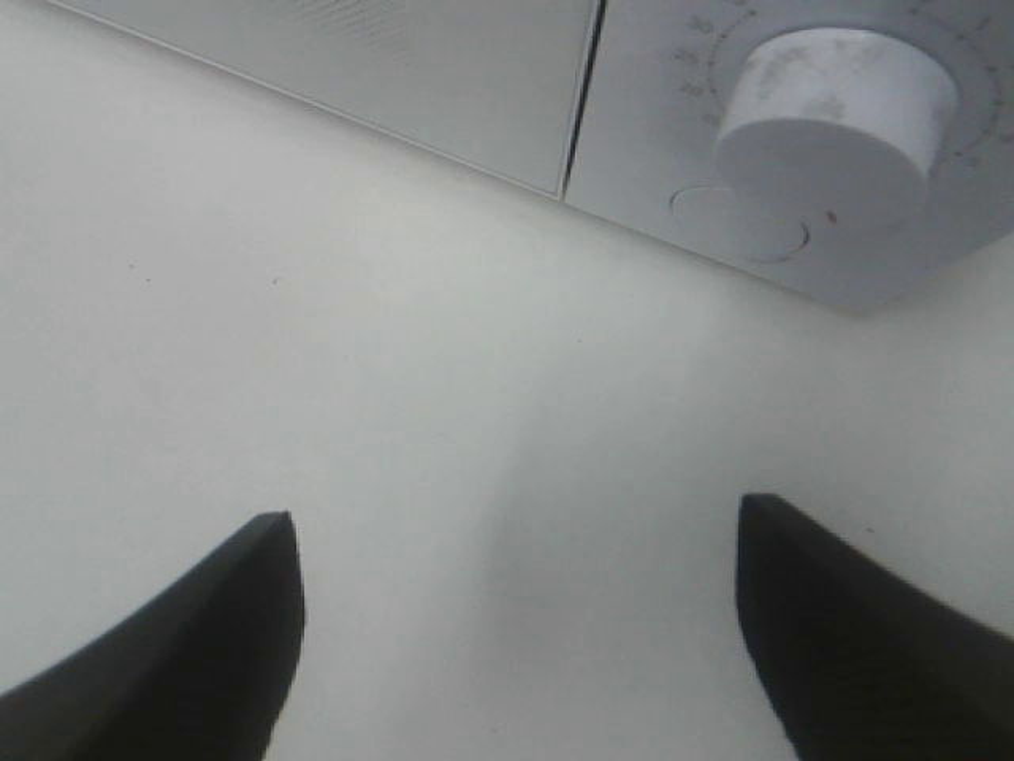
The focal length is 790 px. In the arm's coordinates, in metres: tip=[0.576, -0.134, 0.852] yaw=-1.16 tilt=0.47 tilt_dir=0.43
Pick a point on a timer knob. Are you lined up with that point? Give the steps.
Timer knob: at (832, 133)
Going straight down, the gripper lands at: (502, 498)
Offset right in the image ~ 0.050 m
Offset up in the image ~ 0.065 m
Image right, in the arm's axes = (cos(yaw), sin(yaw)) = (cos(-1.16), sin(-1.16)) = (0.399, -0.917)
Image up, in the arm's axes = (-sin(yaw), cos(yaw)) = (0.917, 0.399)
Move = offset right * image right + offset up * image up = 0.050 * (0.399, -0.917) + 0.065 * (0.917, 0.399) = (0.080, -0.020) m
Goal = tip + move = (0.576, -0.134) + (0.080, -0.020) = (0.656, -0.154) m
Distance to move = sqrt(0.080**2 + (-0.020)**2) = 0.082 m
Lined up (within 0.02 m)? 0.082 >= 0.02, so no
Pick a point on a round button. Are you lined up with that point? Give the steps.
Round button: at (720, 225)
Going straight down, the gripper lands at: (502, 498)
Offset right in the image ~ 0.057 m
Offset up in the image ~ 0.072 m
Image right, in the arm's axes = (cos(yaw), sin(yaw)) = (cos(-1.16), sin(-1.16)) = (0.399, -0.917)
Image up, in the arm's axes = (-sin(yaw), cos(yaw)) = (0.917, 0.399)
Move = offset right * image right + offset up * image up = 0.057 * (0.399, -0.917) + 0.072 * (0.917, 0.399) = (0.089, -0.024) m
Goal = tip + move = (0.576, -0.134) + (0.089, -0.024) = (0.665, -0.158) m
Distance to move = sqrt(0.089**2 + (-0.024)**2) = 0.092 m
Lined up (within 0.02 m)? 0.092 >= 0.02, so no
